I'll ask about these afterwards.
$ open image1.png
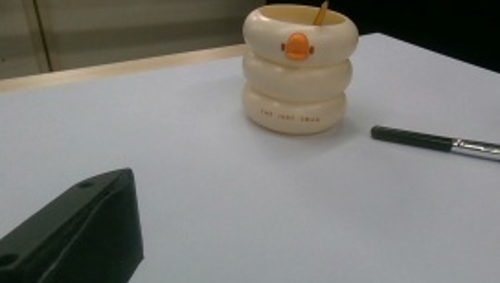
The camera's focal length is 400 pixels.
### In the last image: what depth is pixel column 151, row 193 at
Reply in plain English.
Approximately 0.286m.

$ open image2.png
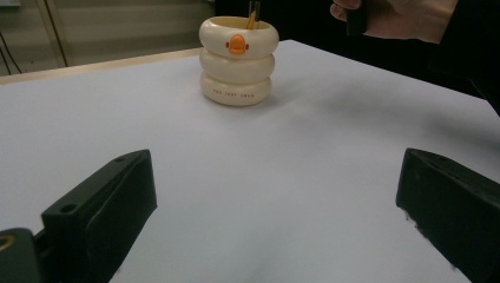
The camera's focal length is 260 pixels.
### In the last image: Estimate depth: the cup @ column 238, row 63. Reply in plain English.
I'd estimate 0.312m.

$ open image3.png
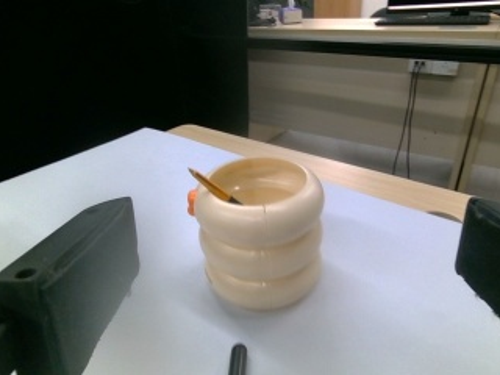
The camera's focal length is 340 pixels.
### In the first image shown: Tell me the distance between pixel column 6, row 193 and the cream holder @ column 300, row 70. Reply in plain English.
Straight line: 0.232m.

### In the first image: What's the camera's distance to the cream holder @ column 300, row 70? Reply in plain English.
Somewhere near 0.335m.

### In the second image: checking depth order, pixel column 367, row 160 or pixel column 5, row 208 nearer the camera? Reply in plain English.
pixel column 5, row 208

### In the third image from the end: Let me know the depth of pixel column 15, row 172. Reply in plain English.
About 0.304m from the camera.

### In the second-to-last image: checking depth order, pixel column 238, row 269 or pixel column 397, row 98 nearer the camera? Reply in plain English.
It's pixel column 238, row 269.

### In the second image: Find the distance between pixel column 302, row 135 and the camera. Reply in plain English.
I'd say 0.305m.

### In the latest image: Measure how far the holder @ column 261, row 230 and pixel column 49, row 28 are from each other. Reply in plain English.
About 1.218m, straight-line.

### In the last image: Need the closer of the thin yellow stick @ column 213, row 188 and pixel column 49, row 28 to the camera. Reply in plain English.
The closer one is the thin yellow stick @ column 213, row 188.

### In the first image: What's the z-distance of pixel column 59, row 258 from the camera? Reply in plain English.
I'd estimate 0.065m.

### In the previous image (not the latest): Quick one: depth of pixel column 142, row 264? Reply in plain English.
I'd say 0.162m.

